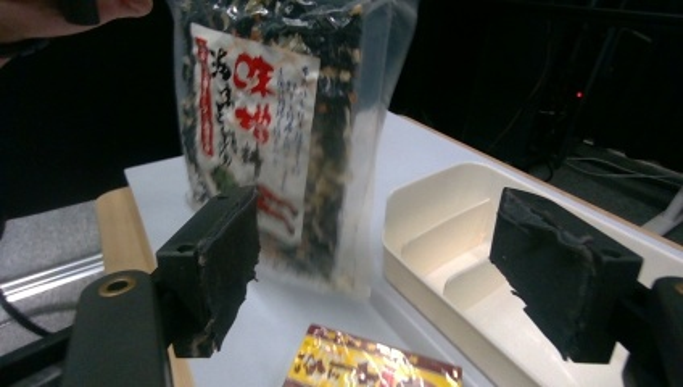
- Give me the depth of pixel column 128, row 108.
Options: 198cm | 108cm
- 108cm
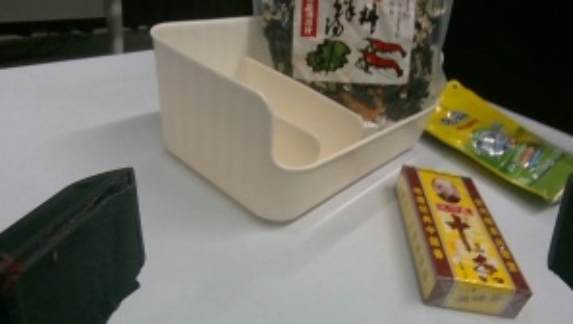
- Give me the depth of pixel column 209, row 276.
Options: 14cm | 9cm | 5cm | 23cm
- 23cm
